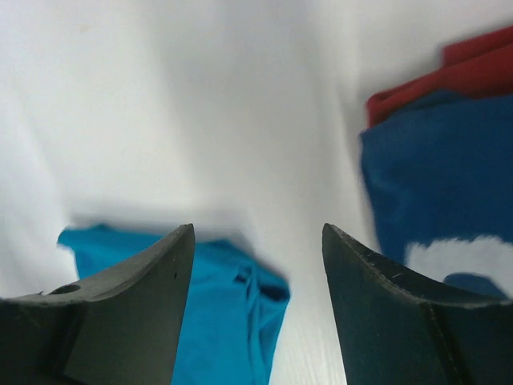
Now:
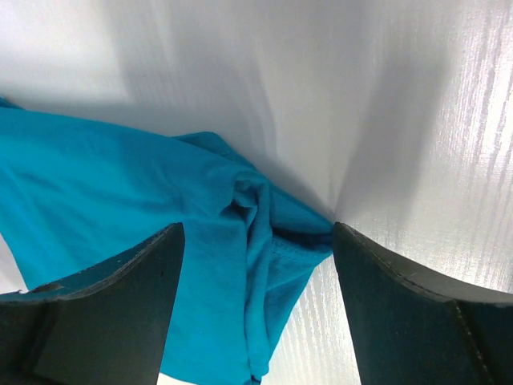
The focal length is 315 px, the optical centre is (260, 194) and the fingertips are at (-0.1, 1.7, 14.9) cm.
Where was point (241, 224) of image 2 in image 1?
[242, 286]
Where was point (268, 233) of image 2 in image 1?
[257, 290]
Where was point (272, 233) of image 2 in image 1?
[259, 290]
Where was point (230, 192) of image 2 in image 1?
[236, 269]
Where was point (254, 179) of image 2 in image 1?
[248, 262]
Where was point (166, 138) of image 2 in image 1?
[201, 243]
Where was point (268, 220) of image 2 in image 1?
[256, 283]
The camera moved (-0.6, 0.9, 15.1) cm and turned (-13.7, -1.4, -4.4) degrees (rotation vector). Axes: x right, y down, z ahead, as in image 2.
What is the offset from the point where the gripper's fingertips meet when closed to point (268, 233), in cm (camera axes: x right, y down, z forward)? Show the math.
Same point in image 1: (257, 290)
Lens distortion: too large to triangulate
Estimated depth ≈ 15.1 cm
Right of the camera = (x − centre x) × depth ÷ focal length = (268 − 260) × 15.1 ÷ 315 = 0.4 cm
Down from the camera = (y − centre y) × depth ÷ focal length = (233 − 194) × 15.1 ÷ 315 = 1.9 cm
From the fingertips = (right, down, depth) − fingertips = (0.4, 1.9, 15.1) − (-0.1, 1.7, 14.9) = (0.5, 0.2, 0.2) cm
Between the fingers? yes
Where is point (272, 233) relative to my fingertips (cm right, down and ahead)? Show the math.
Same point in image 1: (259, 290)
Lens distortion: too large to triangulate
Estimated depth ≈ 15.5 cm
Right of the camera = (x − centre x) × depth ÷ focal length = (272 − 260) × 15.5 ÷ 315 = 0.6 cm
Down from the camera = (y − centre y) × depth ÷ focal length = (233 − 194) × 15.5 ÷ 315 = 1.9 cm
From the fingertips = (right, down, depth) − fingertips = (0.6, 1.9, 15.5) − (-0.1, 1.7, 14.9) = (0.7, 0.2, 0.6) cm
Between the fingers? yes
